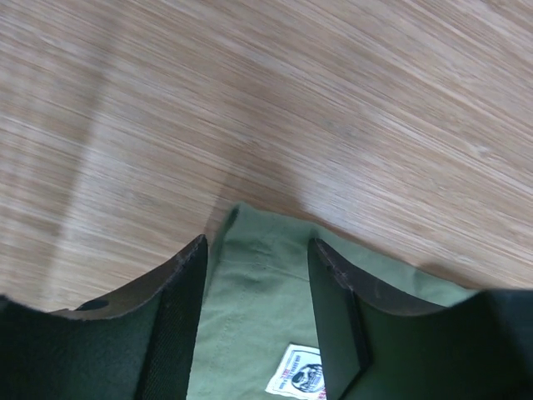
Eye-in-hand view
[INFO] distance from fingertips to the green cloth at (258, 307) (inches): 1.7
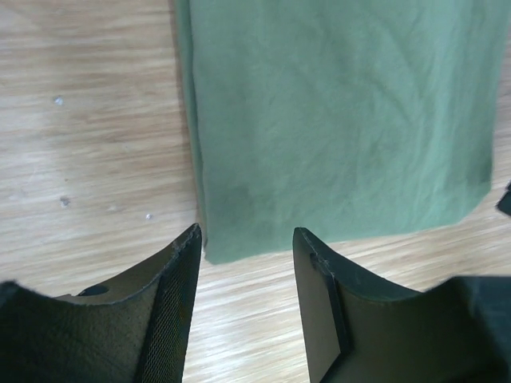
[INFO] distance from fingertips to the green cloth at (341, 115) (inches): 4.2
